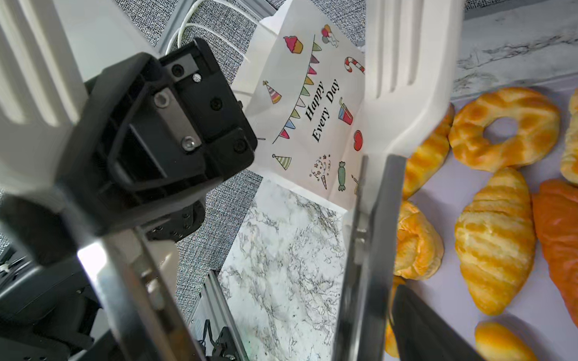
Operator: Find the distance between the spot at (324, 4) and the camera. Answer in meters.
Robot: 0.611 m or so.
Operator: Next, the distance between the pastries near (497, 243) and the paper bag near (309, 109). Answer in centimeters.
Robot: Best guess: 23.8 cm.
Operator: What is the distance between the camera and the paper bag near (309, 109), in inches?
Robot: I'd say 13.1 in.
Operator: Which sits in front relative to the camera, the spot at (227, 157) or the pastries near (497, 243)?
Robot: Closer: the spot at (227, 157)
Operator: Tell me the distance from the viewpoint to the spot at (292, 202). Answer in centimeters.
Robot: I'd say 62.8 cm.
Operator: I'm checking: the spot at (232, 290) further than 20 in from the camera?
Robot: Yes.
